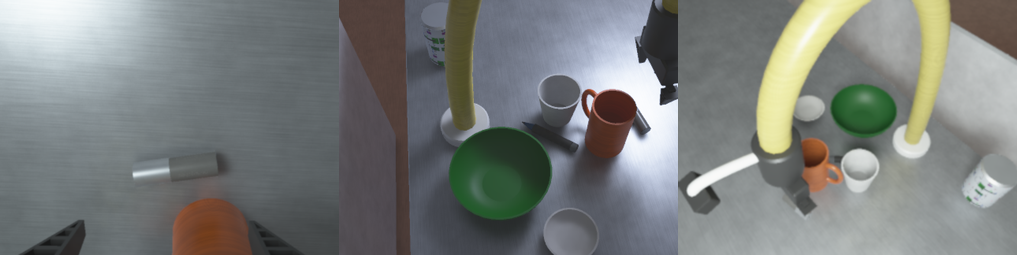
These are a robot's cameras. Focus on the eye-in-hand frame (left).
> Sideways distance, fingertips to the battery near 174,169? (in m) Return JSON. Use signs: + is right.
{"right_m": 0.003}
> Ignoring left-right and up-down, how far ahead of the fingers along the gripper's pointing direction is the mug near 208,250? (in m) Return JSON.
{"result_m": 0.034}
> Identify whether the mug near 208,250 is left or right of the gripper in the image. Return JSON.
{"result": "right"}
> In the approach direction, what's the distance between the fingertips and the battery near 174,169? (in m) Return JSON.
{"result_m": 0.081}
> In the end effector frame, what up/down move lines me up with the mug near 208,250? (in m) Return JSON. Use signs: + is down.
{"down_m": 0.045}
